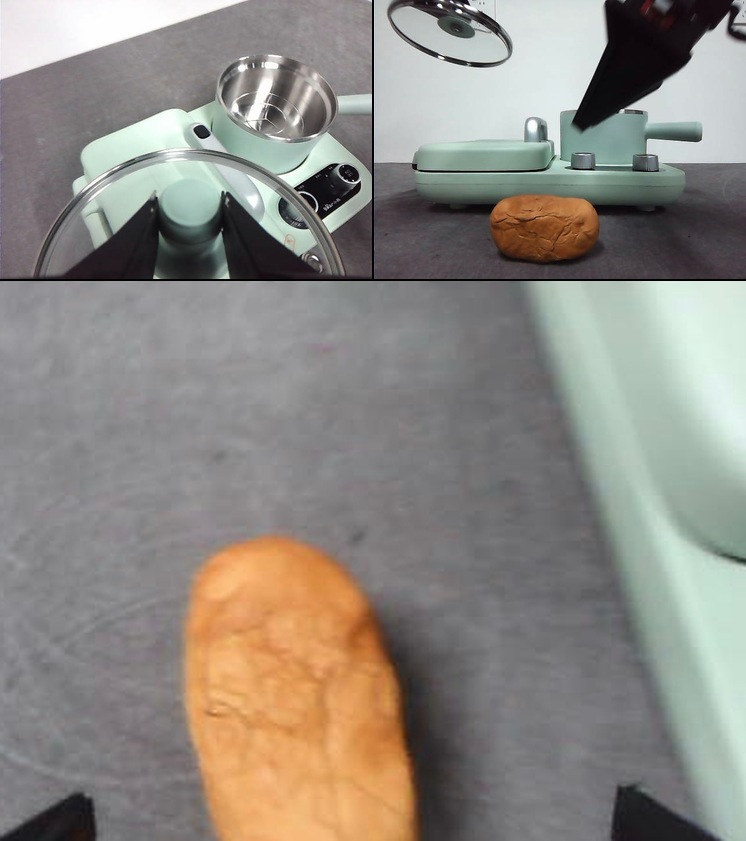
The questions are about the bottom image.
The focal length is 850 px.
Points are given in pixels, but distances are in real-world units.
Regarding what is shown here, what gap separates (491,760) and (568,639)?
0.145ft

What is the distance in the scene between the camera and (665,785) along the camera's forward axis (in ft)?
0.781

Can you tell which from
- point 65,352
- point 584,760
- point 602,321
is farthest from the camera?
point 65,352

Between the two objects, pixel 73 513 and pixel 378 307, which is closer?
pixel 73 513

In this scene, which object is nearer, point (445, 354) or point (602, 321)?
point (602, 321)

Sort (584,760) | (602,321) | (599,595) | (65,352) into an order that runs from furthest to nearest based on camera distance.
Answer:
(65,352) > (599,595) > (584,760) > (602,321)

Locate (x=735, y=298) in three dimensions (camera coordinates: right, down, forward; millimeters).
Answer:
(78, -56, 190)

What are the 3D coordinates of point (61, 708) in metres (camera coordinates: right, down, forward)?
(-0.086, 0.041, 0.234)

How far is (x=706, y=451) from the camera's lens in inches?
7.30

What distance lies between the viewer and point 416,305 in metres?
0.297

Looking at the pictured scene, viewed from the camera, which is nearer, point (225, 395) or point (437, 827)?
point (437, 827)

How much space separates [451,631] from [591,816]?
0.212 feet

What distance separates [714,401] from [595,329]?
0.048 metres

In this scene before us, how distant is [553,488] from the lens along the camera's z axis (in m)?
0.273

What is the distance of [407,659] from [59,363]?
14.7 centimetres

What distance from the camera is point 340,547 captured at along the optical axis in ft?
0.851

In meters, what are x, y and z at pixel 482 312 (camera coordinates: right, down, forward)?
(0.037, -0.084, 0.298)

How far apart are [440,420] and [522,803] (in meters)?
0.123

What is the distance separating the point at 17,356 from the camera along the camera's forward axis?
0.278 m

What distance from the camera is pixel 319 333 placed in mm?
290

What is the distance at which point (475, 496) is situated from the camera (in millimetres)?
270

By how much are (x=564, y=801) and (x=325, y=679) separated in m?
0.085

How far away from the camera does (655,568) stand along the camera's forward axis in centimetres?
20.9
